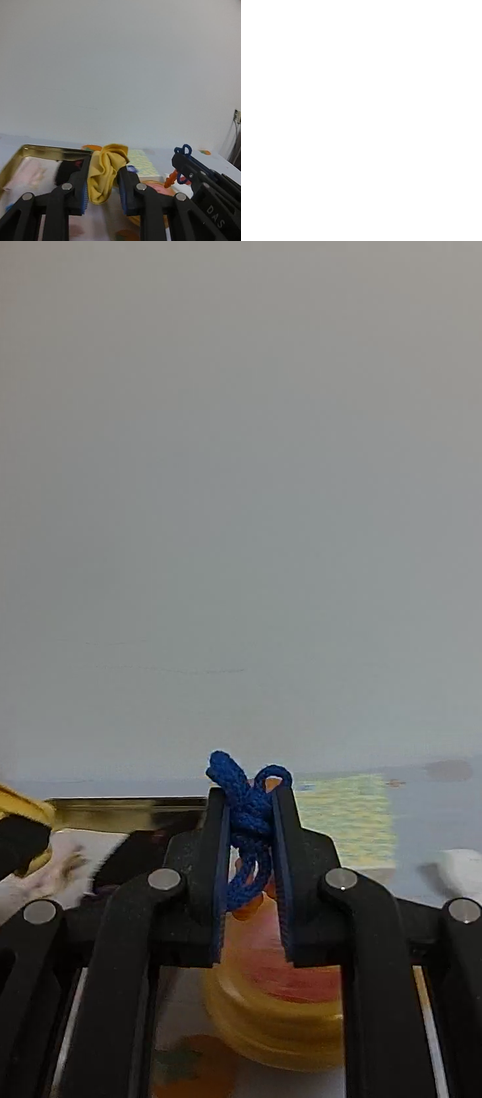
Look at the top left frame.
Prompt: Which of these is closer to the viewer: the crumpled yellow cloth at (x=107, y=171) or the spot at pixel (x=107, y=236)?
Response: crumpled yellow cloth at (x=107, y=171)

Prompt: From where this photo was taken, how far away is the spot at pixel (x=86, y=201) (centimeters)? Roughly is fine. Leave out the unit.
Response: 7

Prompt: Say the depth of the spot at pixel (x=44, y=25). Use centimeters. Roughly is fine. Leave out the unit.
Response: 31

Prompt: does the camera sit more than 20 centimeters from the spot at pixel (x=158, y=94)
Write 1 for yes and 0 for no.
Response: 1

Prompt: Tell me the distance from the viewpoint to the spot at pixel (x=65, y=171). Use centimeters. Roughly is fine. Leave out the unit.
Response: 25

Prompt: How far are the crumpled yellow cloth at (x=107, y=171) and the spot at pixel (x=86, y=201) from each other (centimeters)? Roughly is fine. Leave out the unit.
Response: 3

